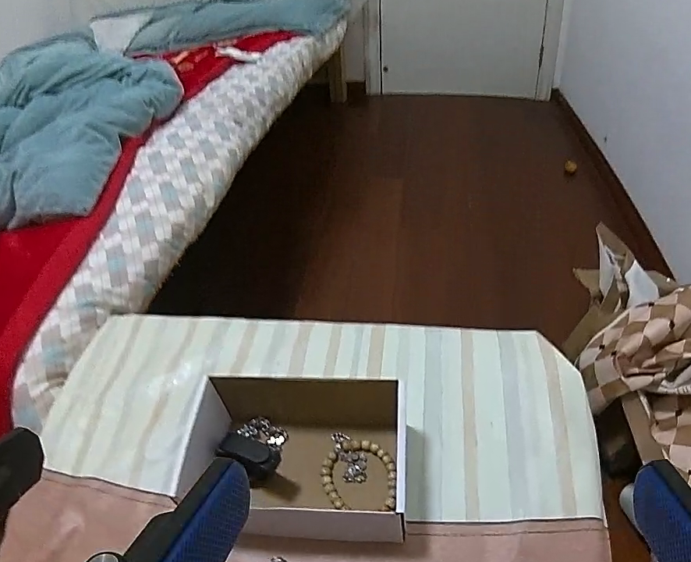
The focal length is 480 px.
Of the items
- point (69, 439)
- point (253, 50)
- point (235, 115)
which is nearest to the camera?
point (69, 439)

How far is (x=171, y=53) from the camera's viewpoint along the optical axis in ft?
5.349

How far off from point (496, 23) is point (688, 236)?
151.6cm

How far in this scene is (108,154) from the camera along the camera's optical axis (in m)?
0.787

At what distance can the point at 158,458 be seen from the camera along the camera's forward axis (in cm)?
42.8

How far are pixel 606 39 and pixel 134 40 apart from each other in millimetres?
1969

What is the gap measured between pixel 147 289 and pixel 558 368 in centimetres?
57.2

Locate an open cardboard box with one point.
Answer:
[195,446]

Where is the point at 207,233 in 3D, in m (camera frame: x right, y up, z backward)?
(-0.444, 0.153, -1.487)

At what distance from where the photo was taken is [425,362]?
18.97 inches

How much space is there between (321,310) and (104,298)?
2.102 feet

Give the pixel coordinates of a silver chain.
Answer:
(263, 432)

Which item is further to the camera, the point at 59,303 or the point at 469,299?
the point at 469,299

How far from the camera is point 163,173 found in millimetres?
823

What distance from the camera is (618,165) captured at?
1440 millimetres

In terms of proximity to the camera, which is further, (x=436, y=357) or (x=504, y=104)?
(x=504, y=104)

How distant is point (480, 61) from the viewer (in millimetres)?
2131

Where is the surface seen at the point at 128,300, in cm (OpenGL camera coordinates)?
(-31.6, -2.2, -64.4)

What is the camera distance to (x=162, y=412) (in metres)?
0.469

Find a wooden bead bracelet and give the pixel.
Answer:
(360,481)
